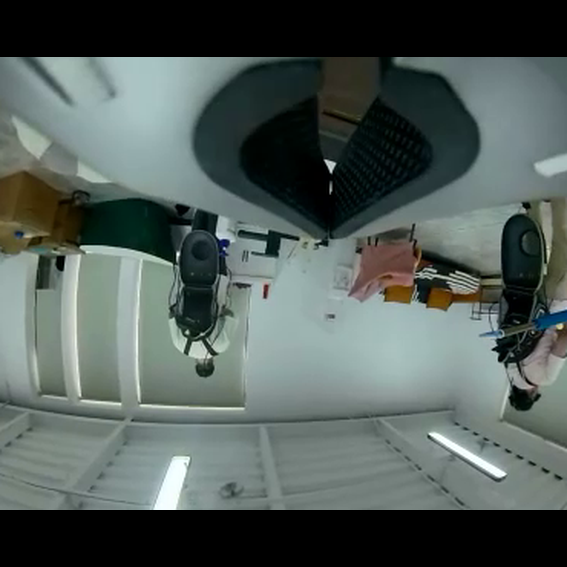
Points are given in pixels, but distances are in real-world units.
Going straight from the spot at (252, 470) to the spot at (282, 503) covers 0.78m.
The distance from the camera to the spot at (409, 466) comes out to 1.92m.
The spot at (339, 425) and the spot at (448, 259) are 3.01m apart.
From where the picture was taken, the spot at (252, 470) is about 2.00m away.
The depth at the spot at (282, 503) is 1.34m.
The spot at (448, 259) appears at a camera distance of 2.99m.
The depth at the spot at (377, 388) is 3.22m.
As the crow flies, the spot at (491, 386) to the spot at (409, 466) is 2.25m.
